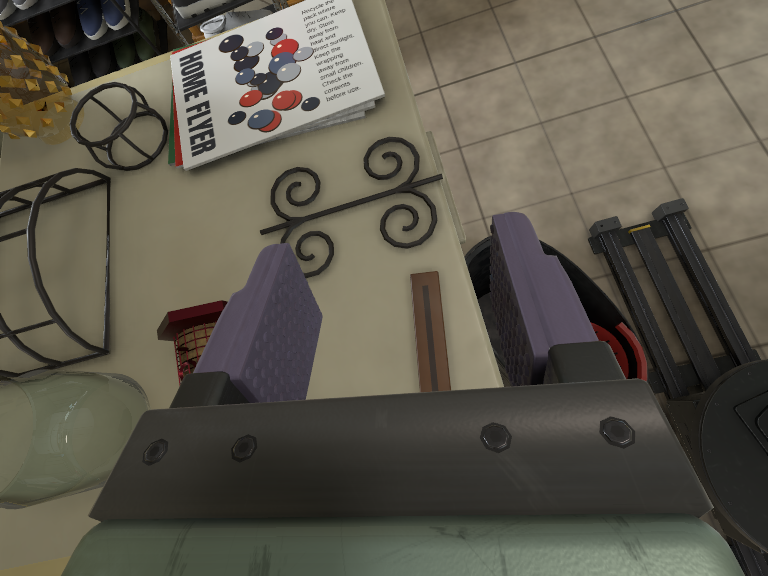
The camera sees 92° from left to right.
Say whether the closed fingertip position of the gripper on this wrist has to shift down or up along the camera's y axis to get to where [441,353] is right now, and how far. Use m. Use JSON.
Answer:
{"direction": "down", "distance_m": 0.070}

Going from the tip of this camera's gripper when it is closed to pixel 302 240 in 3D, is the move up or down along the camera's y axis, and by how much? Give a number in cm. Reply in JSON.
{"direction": "up", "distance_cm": 4.9}

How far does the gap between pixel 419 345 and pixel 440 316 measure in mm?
36

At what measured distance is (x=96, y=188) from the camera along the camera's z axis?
511 mm

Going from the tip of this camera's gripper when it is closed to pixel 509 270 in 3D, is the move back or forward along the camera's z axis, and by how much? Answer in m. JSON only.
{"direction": "back", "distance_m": 0.037}

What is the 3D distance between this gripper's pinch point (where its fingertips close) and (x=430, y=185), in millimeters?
312

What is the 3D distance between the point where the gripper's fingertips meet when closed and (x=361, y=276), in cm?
27.6

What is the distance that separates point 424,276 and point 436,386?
4.37 inches

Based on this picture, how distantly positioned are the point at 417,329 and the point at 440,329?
0.023 meters

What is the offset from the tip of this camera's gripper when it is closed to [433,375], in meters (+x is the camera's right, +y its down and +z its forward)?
(0.044, 0.090, 0.227)

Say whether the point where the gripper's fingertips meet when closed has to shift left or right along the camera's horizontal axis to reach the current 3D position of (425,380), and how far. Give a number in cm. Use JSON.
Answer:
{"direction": "right", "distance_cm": 3.6}

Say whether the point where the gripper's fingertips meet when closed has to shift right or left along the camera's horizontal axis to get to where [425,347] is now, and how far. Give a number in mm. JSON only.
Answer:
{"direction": "right", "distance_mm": 37}

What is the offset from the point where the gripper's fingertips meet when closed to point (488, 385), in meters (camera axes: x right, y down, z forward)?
(0.095, 0.098, 0.221)

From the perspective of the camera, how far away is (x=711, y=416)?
33.05 inches

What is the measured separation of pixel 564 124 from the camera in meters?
1.358

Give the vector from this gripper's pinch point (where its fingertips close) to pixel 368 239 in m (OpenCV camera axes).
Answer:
(-0.022, -0.049, 0.284)

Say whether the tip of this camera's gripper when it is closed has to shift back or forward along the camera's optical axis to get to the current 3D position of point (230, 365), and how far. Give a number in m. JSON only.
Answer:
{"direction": "back", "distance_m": 0.042}

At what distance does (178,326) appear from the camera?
0.336 meters

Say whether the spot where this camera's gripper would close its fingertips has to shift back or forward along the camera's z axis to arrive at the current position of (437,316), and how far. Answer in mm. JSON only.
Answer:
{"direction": "forward", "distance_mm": 242}

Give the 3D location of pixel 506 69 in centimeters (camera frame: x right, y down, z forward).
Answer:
(48.3, -86.1, 146.6)
